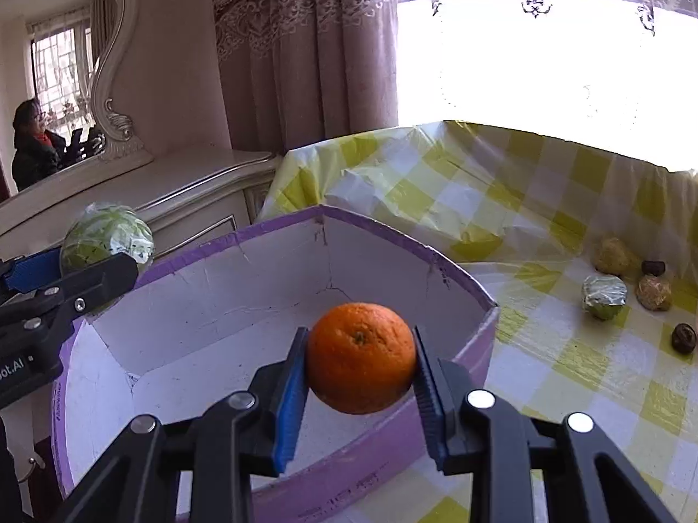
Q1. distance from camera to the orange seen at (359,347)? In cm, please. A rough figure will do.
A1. 10 cm

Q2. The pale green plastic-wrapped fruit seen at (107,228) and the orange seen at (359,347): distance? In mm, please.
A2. 133 mm

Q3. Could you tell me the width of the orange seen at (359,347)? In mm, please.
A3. 34 mm

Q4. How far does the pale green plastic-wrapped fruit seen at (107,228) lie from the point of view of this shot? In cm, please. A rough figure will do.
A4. 13 cm

